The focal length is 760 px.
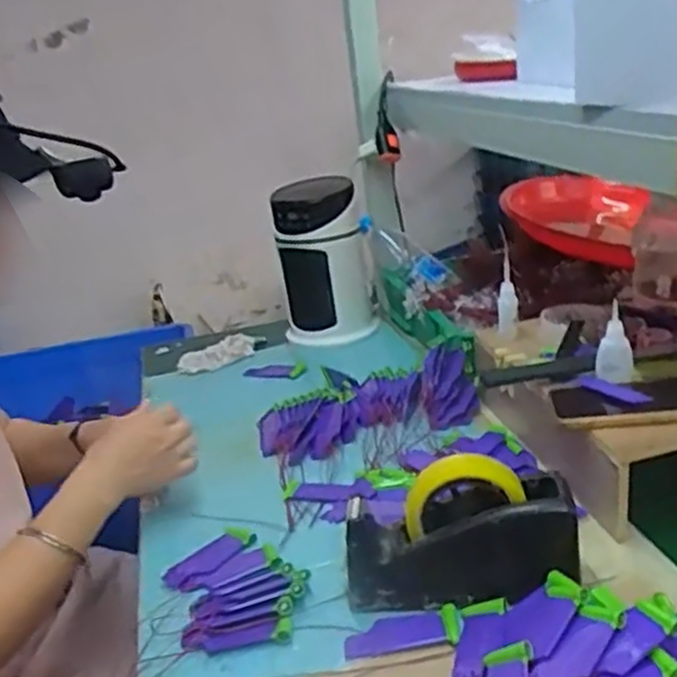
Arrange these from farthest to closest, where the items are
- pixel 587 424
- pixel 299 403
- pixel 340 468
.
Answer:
pixel 299 403 → pixel 340 468 → pixel 587 424

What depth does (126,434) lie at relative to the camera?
76.3cm

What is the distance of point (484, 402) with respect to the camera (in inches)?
36.51

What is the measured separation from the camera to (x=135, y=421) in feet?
2.554

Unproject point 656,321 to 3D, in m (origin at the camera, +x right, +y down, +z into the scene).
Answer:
(0.355, -0.019, 0.822)

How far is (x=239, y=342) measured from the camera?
1.249 meters

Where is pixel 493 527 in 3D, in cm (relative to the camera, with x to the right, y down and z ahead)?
(12.1, 14.9, 58.0)

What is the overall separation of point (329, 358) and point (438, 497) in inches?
24.84

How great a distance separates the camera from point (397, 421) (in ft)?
3.018

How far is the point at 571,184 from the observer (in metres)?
1.322

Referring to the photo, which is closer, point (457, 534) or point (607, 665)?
point (607, 665)

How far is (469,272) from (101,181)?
708 millimetres

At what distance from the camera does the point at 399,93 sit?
1.157m

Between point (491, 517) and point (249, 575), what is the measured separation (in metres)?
0.228

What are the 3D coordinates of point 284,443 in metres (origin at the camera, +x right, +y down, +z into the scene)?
(-0.062, 0.125, 0.909)

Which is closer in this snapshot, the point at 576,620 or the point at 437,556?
the point at 576,620

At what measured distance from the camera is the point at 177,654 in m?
0.607

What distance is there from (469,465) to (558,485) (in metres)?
0.075

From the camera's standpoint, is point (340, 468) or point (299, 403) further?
point (299, 403)

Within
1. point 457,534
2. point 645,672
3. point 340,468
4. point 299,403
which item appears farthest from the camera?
point 299,403

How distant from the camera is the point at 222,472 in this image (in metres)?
0.890

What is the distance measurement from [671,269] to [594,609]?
586 millimetres

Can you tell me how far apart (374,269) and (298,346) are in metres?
0.172
